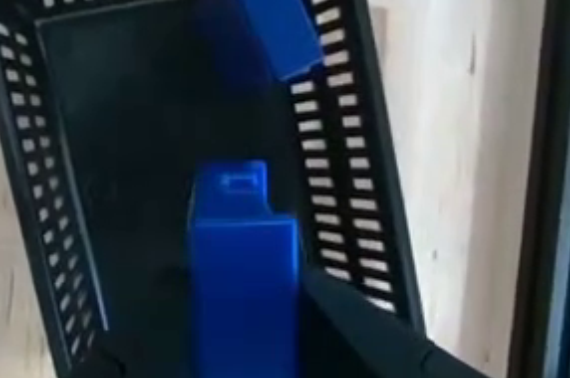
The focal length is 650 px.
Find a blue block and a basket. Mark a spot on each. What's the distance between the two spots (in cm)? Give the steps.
Blue block: at (244, 237), depth ~ 9.5 cm
Basket: at (120, 112), depth ~ 23.0 cm
Offset across the image ~ 4.6 cm
Depth offset = 23.0 - 9.5 = 13.5 cm
Total distance = sqrt(offset across the image**2 + depth offset**2) = sqrt(4.6**2 + 13.5**2) = 14.3 cm
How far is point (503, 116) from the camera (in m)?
0.263
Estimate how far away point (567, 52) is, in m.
0.254
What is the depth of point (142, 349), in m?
0.074
